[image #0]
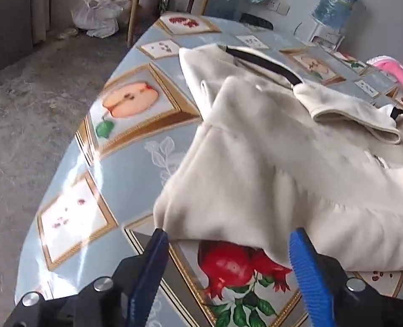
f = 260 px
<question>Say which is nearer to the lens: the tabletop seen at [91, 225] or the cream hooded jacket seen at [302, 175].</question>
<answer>Should be the tabletop.</answer>
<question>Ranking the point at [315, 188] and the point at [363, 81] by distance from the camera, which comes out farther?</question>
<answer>The point at [363, 81] sits farther back.</answer>
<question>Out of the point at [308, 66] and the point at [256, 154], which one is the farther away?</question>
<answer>The point at [308, 66], I'd say.</answer>
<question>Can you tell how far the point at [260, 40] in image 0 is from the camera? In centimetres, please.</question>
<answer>Its depth is about 49.9 centimeters.</answer>
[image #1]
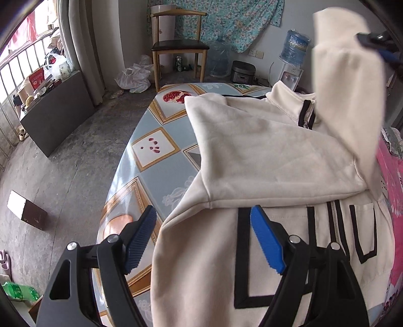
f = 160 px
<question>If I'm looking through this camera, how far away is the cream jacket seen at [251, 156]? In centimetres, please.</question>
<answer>The cream jacket seen at [251, 156] sits about 21.0 centimeters away.</answer>
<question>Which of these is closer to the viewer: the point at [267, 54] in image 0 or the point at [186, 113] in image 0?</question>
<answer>The nearer one is the point at [186, 113] in image 0.</answer>
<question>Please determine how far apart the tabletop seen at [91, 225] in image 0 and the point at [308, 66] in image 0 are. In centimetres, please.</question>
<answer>Just about 49.3 centimeters.</answer>
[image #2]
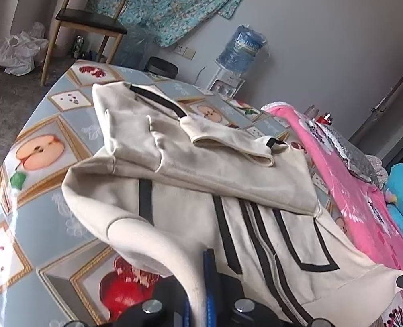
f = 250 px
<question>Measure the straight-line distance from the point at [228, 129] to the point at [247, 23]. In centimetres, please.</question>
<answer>Close to 177.0 centimeters.</answer>
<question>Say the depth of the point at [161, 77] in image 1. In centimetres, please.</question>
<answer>Approximately 130.4 centimeters.</answer>
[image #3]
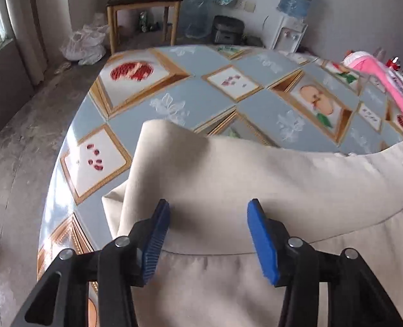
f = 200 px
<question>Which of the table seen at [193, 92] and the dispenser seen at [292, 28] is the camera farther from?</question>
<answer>I think the dispenser.</answer>
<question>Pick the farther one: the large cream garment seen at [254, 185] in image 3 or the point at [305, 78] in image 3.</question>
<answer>That's the point at [305, 78] in image 3.</answer>
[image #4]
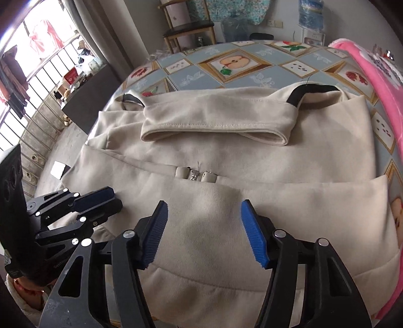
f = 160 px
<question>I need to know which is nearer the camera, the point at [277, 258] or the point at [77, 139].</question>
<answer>Should be the point at [277, 258].</answer>
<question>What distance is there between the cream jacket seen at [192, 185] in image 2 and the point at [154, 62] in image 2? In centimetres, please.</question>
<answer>Straight line: 157.6 centimeters.</answer>
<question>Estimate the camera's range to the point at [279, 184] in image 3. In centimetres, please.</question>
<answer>It's roughly 13.8 centimeters from the lens.</answer>
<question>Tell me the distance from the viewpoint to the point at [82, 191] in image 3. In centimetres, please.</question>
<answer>Around 15.3 centimeters.</answer>
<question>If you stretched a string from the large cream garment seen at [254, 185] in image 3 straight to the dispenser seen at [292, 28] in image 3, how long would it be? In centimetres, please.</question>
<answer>Around 166.5 centimeters.</answer>
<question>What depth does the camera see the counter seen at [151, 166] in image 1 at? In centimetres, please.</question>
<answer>I'd estimate 21.0 centimeters.</answer>
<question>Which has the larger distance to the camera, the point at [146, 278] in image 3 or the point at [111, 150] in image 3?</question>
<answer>The point at [111, 150] in image 3, I'd say.</answer>
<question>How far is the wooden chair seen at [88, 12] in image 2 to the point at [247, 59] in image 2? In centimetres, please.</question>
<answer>The distance is about 122.5 centimeters.</answer>
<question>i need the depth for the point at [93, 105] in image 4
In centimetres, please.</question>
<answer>It's 101.7 centimeters away.</answer>
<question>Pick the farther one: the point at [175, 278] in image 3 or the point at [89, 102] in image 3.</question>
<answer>The point at [89, 102] in image 3.</answer>
